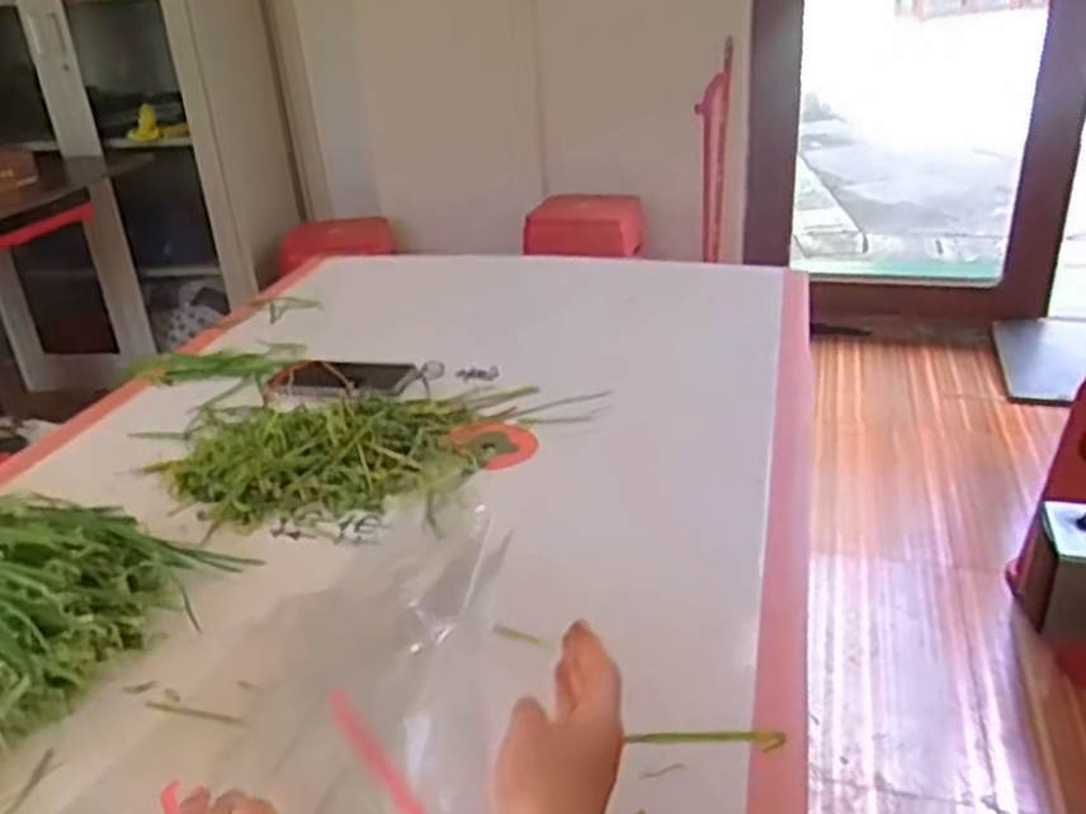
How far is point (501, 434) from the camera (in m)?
0.922
